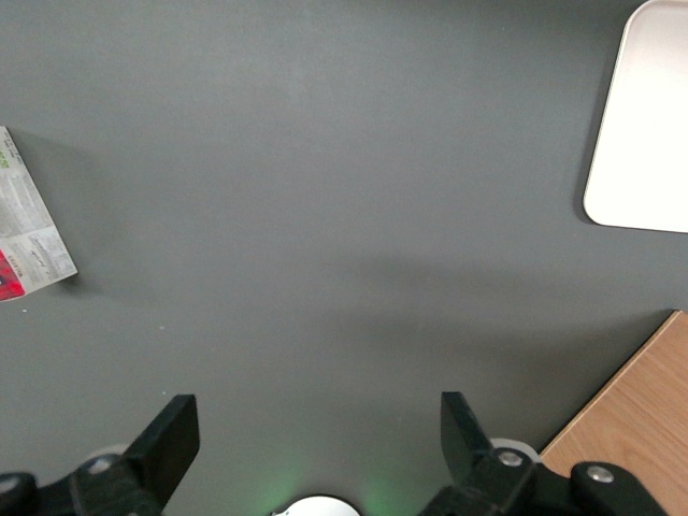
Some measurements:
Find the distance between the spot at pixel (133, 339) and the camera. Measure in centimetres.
The camera is 63.5 centimetres from the spot at pixel (133, 339).
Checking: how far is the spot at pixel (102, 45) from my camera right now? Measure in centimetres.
Roughly 52.1 centimetres from the viewpoint.
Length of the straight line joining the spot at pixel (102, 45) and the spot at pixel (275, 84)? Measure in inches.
Looks like 8.8 inches.
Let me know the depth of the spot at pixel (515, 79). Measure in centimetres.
It's roughly 51.2 centimetres from the lens.
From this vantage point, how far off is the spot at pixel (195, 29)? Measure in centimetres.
Roughly 51.2 centimetres from the viewpoint.
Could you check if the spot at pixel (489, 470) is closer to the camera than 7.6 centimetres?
no
